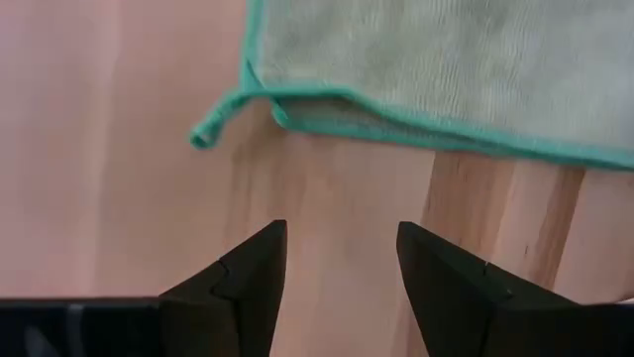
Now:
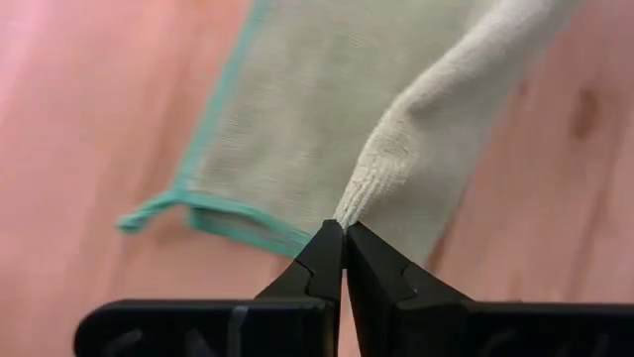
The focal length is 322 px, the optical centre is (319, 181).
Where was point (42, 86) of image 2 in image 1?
[155, 103]
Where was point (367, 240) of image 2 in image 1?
on the gripper
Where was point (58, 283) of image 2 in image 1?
hidden
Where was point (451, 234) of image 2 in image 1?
[584, 189]
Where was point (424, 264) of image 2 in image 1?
[559, 223]
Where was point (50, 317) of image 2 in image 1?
hidden
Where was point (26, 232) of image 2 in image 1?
[174, 263]
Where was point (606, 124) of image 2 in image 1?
out of view
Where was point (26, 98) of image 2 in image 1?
[142, 120]
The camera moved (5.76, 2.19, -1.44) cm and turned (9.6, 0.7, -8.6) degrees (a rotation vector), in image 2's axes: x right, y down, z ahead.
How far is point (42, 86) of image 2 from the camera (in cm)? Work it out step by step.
Match in image 1: (155, 103)
Lens distortion: small
Without the rotation = (155, 103) rotated by (-9.6, -0.7, 8.6) degrees = (165, 135)
Disparity in x = 165 - 42 = 123 px
Pixels from centre = 165 - 319 = -154 px
Depth = (focal length * move right - pixels from centre * move ahead) / disparity = (322 * 5.76 - (-154) * (-1.44)) / 123 = (1854.72 - 221.76) / 123 = 1632.96 / 123 = 13.3 cm
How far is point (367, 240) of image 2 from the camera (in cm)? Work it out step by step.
Match in image 1: it moves with the camera, so can't triangulate
Depth by eye ~ 8.6 cm
